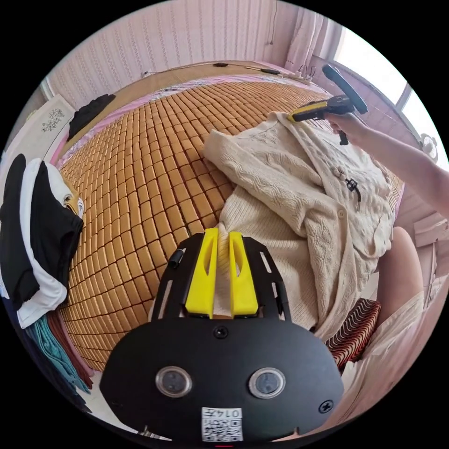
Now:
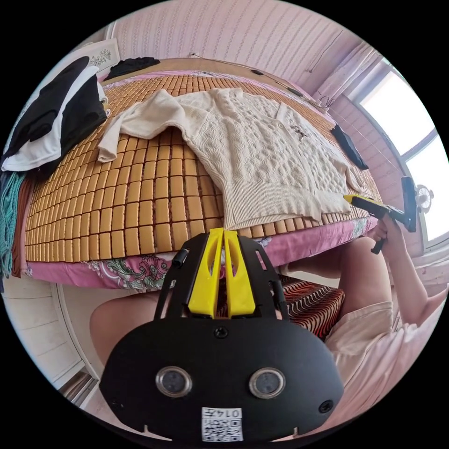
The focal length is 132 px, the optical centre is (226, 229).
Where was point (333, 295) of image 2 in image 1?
[370, 312]
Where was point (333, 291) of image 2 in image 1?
[371, 305]
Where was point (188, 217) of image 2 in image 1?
hidden
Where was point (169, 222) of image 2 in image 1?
hidden
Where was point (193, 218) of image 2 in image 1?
hidden
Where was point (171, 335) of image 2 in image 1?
on the gripper
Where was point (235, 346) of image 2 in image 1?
on the gripper
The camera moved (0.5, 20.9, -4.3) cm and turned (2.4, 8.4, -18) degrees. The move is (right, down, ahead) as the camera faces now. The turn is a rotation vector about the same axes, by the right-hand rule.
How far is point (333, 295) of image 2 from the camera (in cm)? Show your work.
In image 1: (370, 312)
Lens distortion: too large to triangulate
Depth ≈ 29.7 cm
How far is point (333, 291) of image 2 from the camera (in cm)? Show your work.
In image 1: (371, 305)
Lens distortion: too large to triangulate
Depth ≈ 31.4 cm
